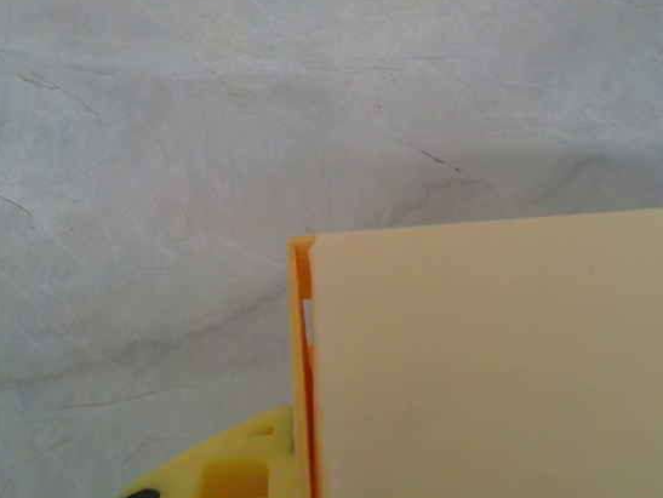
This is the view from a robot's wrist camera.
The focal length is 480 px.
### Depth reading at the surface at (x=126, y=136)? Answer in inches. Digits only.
8.0

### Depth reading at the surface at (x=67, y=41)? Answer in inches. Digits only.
9.1

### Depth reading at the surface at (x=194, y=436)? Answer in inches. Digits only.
5.7

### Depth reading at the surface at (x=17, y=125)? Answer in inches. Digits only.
8.1

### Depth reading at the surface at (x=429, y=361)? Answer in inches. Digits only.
2.1

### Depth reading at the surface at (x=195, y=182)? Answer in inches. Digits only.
7.5

